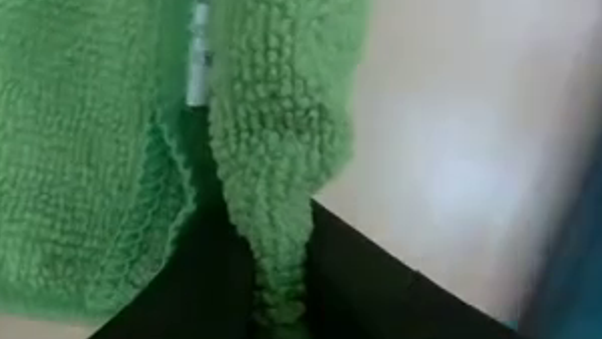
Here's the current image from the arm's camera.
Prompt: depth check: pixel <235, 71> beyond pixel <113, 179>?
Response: Nope

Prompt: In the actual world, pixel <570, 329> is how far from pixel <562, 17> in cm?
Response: 8.8cm

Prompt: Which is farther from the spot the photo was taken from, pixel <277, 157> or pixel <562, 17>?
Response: Pixel <562, 17>

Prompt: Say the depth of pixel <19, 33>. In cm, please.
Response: 11.4cm

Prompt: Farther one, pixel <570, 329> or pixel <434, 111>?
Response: Pixel <570, 329>

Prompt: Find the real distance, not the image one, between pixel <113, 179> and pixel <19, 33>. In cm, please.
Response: 3.3cm

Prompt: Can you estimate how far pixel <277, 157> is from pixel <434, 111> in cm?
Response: 6.8cm

